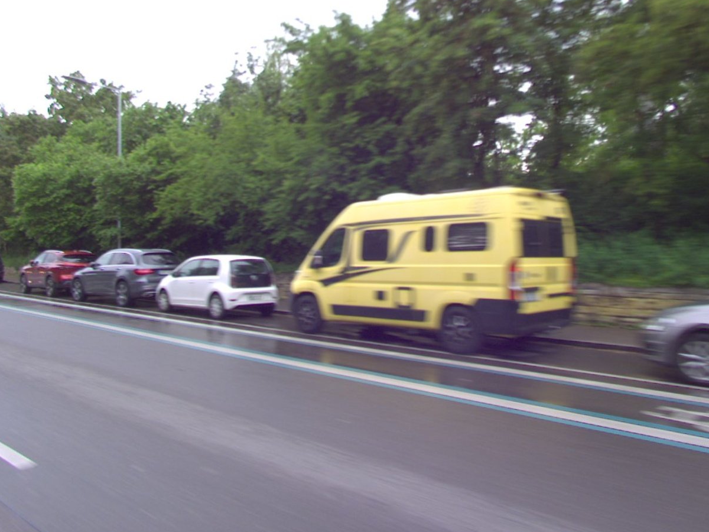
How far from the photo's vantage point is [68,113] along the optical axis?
37.6 metres

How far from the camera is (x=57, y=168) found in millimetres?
26327

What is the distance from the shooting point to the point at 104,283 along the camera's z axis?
58.1 ft

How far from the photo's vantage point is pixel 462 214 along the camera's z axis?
8897 mm

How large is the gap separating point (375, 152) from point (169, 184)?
985 cm

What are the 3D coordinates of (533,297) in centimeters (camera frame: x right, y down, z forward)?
(264, 44, 869)

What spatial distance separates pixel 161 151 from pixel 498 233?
57.3 ft

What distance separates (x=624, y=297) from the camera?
11.3m

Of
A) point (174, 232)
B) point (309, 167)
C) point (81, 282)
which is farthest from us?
point (174, 232)

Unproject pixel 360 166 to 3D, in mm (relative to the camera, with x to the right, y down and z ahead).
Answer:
(175, -2704, 16423)

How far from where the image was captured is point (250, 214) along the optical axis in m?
19.6

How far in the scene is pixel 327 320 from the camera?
10961 millimetres

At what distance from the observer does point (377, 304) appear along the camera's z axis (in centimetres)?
1000

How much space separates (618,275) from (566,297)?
290cm

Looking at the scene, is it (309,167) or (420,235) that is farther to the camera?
(309,167)

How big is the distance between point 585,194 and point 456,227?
746 cm

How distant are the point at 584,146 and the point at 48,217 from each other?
73.5 ft

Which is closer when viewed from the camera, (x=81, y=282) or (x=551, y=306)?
(x=551, y=306)

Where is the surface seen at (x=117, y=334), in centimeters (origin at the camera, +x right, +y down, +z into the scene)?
(-451, 126, 1132)

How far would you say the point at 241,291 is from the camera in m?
13.7

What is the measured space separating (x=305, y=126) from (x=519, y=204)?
12.0 metres

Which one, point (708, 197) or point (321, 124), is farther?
point (321, 124)

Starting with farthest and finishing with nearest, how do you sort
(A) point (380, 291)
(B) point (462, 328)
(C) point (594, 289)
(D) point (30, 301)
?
(D) point (30, 301) → (C) point (594, 289) → (A) point (380, 291) → (B) point (462, 328)
